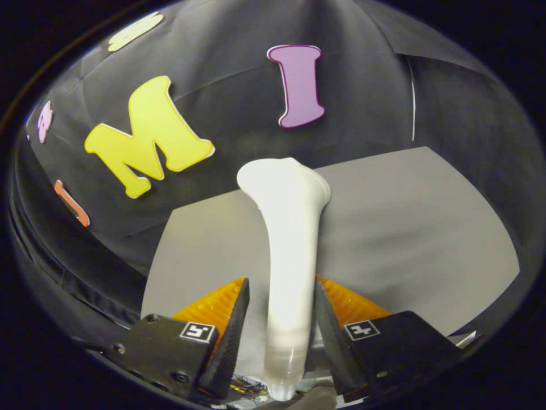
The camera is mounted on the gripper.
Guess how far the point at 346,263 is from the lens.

Roughly 0.154 m

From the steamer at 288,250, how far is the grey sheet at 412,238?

Roughly 0.130 m

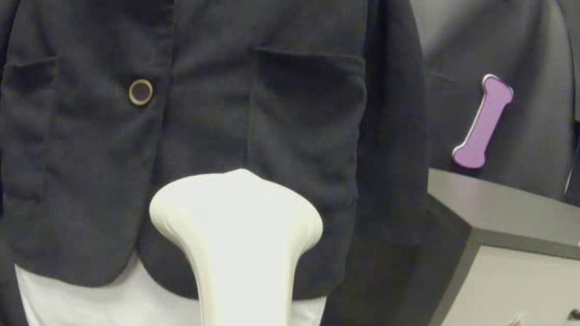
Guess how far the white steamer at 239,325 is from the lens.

Roughly 0.108 m

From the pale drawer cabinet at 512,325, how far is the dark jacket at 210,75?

Roughly 0.417 m

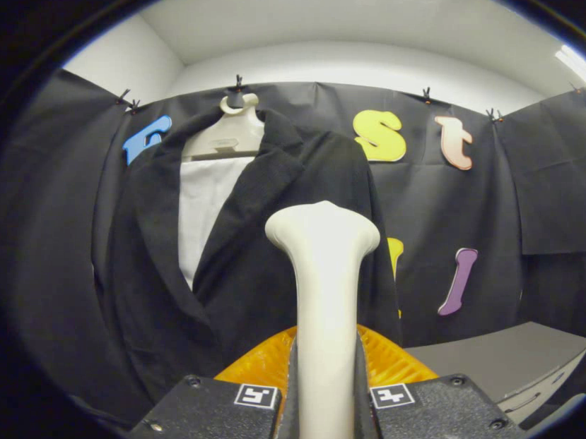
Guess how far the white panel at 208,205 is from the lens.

Roughly 0.273 m

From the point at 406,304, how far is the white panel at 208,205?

Roughly 0.682 m

